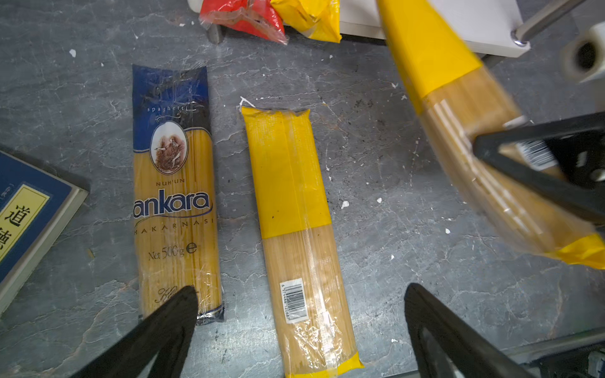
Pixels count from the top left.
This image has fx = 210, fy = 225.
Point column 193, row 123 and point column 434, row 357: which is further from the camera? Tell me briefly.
I think point column 193, row 123.
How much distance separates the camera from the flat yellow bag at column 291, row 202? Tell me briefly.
Close to 24.5 cm.
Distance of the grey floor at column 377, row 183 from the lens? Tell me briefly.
About 30.0 cm from the camera.
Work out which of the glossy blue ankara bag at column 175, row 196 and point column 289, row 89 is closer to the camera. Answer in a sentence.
The closer one is the glossy blue ankara bag at column 175, row 196.
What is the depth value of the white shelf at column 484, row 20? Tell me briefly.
Roughly 32.4 cm.
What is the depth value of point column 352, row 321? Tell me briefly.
I'd say 25.5 cm.
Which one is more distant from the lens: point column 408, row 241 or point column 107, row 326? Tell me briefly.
The farther one is point column 408, row 241.
